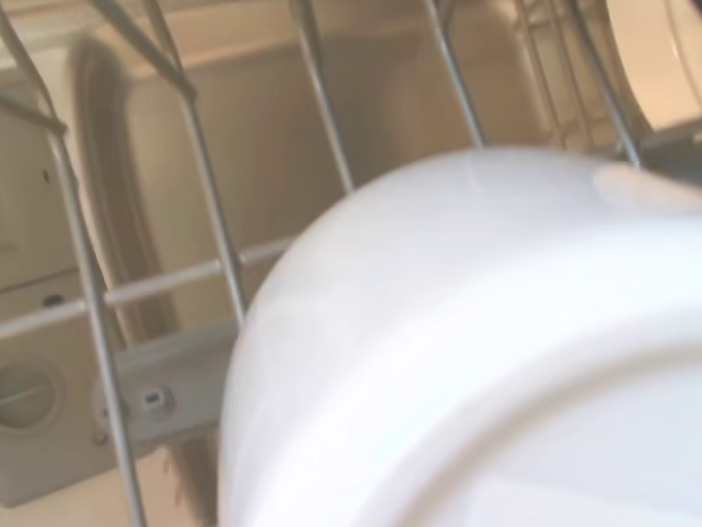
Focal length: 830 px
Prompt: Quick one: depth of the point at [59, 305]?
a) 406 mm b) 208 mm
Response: a)

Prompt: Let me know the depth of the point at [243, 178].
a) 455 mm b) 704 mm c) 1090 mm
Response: a)

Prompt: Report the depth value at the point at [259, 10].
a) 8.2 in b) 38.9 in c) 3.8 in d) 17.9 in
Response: d)

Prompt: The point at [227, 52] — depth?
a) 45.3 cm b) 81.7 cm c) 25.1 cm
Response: a)

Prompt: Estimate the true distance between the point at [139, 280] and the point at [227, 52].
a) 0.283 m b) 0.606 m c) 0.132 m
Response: c)

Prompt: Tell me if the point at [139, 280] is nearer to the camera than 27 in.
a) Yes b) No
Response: a)

